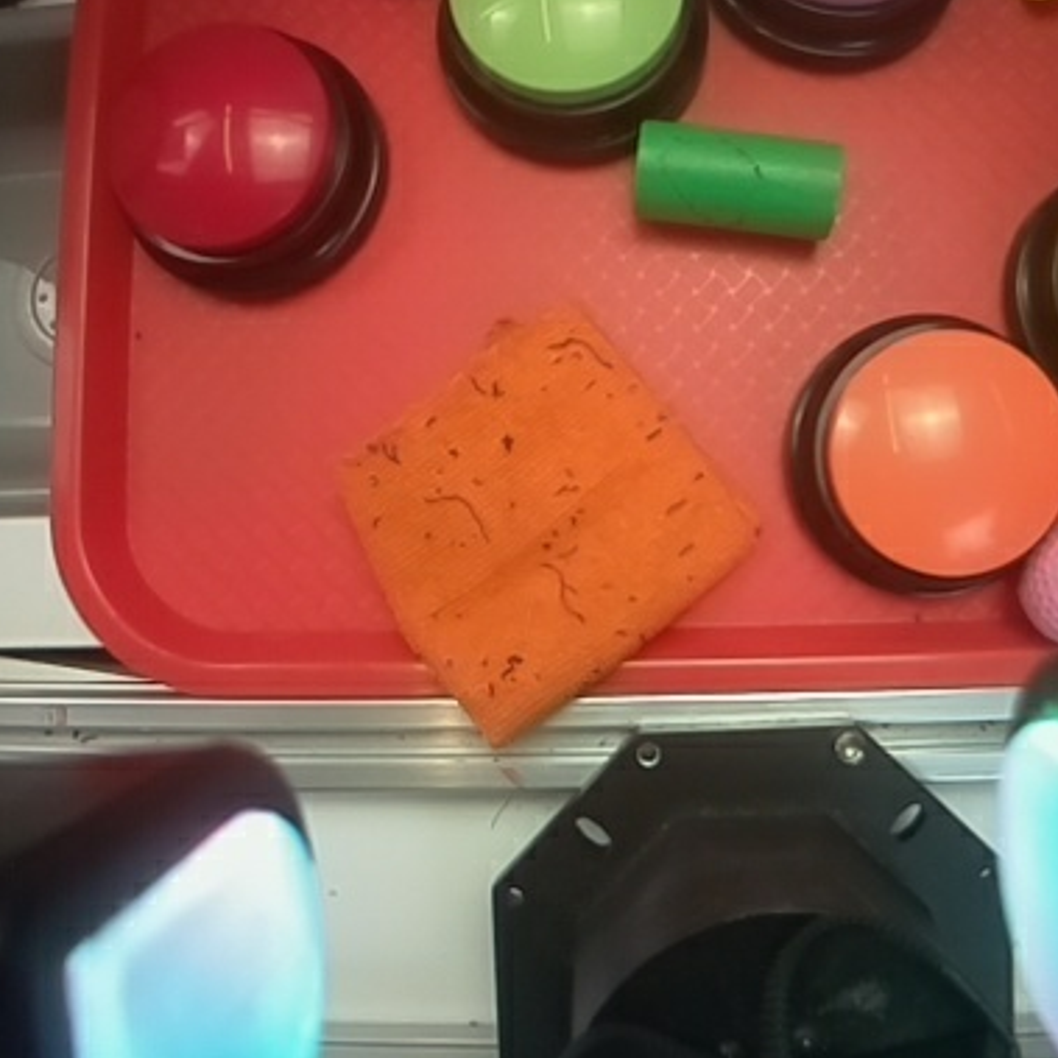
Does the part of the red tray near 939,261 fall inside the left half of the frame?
no
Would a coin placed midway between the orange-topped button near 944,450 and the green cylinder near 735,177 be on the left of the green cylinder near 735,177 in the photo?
no
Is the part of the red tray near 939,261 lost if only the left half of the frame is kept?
yes
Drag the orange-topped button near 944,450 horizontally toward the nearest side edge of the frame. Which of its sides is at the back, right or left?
left
